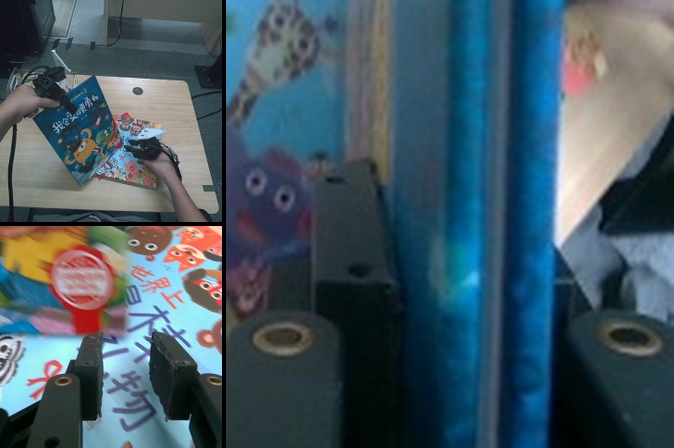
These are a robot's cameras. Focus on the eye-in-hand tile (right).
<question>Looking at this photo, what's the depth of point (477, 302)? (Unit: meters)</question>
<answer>0.066</answer>
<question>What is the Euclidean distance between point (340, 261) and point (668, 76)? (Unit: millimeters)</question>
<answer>473</answer>
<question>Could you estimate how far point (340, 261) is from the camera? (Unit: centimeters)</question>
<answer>8.8</answer>
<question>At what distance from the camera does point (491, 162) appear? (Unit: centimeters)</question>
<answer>6.4</answer>
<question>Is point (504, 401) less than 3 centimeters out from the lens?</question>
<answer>no</answer>
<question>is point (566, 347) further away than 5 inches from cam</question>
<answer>no</answer>
